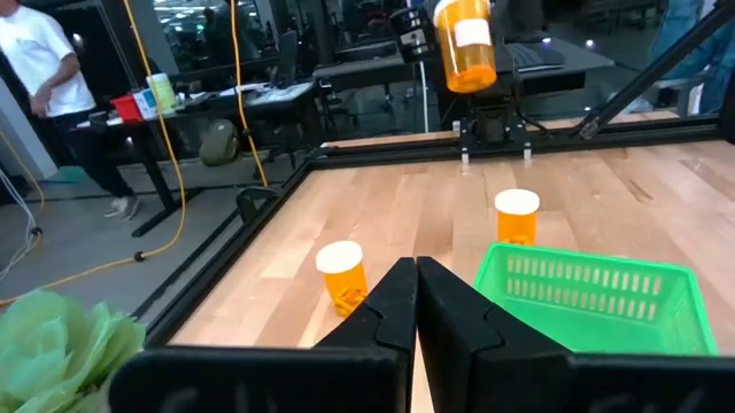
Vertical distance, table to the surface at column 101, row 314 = 15.4 cm
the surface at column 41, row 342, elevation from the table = 15.8 cm
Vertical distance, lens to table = 27.3 cm
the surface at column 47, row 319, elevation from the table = 16.0 cm
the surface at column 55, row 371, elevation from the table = 15.2 cm
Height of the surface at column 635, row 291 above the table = 3.4 cm
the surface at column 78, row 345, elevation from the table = 15.0 cm
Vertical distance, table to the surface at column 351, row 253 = 6.6 cm
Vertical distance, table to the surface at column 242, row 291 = 0.0 cm
